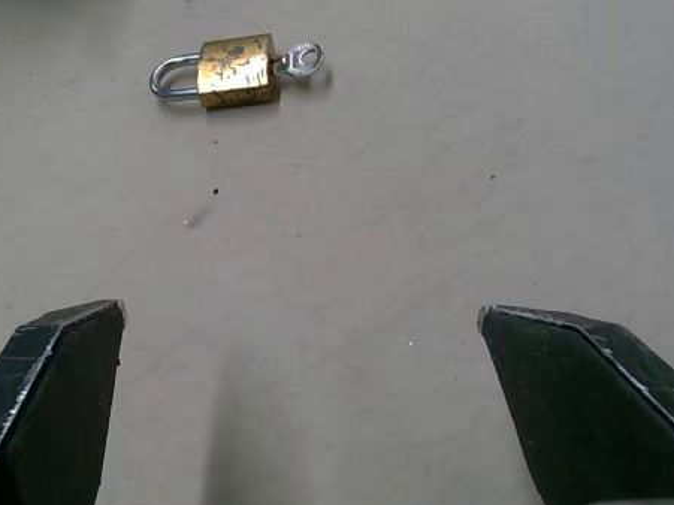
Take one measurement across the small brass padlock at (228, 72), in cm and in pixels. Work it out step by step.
Physical span ≈ 5.5 cm
Endpoints: (149, 82), (321, 61)
Span in pixels = sqrt((321 - 149)^2 + (82 - 61)^2) = 173 px
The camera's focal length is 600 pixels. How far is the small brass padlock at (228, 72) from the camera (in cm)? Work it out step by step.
Distance from the camera = focal length * physical span / span in pixels = 600 * 5.5 / 173 = 19.1 cm
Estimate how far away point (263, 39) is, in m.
0.186
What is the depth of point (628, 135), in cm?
15.4
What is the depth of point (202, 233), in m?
0.165
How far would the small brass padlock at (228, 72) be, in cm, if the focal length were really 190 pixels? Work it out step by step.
Distance from the camera = focal length * physical span / span in pixels = 190 * 5.5 / 173 = 6.0 cm
